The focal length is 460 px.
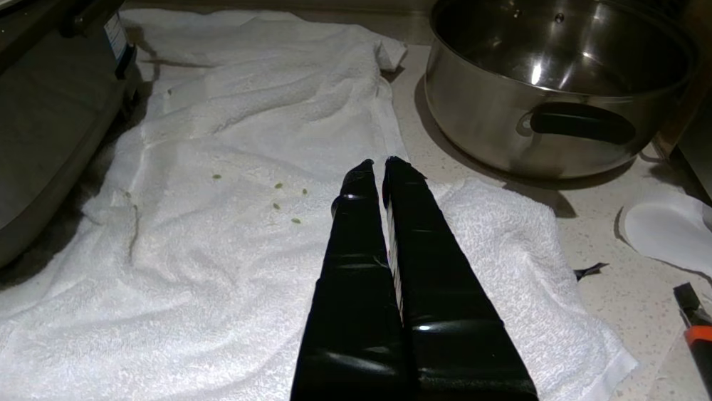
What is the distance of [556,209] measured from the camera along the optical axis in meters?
0.432

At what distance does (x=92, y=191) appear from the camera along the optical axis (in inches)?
16.31

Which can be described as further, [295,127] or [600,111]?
[295,127]

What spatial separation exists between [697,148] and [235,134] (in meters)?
0.460

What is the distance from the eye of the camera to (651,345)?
0.345m

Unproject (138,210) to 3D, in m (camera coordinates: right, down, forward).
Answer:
(-0.194, 0.009, 0.404)

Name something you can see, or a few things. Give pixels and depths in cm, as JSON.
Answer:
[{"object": "white towel", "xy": [248, 221], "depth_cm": 40.0}]

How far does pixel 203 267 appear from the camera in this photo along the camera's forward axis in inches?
14.39

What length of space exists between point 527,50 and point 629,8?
0.110 metres

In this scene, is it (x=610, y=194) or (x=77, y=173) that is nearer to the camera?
(x=77, y=173)

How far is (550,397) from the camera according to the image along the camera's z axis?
0.917ft

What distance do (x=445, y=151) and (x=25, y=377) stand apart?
403 millimetres

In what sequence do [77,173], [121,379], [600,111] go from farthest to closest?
1. [77,173]
2. [600,111]
3. [121,379]

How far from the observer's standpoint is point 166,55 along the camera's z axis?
23.08 inches

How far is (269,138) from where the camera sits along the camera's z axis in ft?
1.581

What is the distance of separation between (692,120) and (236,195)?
0.450 metres

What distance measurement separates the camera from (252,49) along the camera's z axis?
58.9 cm

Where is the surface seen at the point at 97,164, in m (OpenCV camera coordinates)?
(-0.251, -0.035, 0.437)
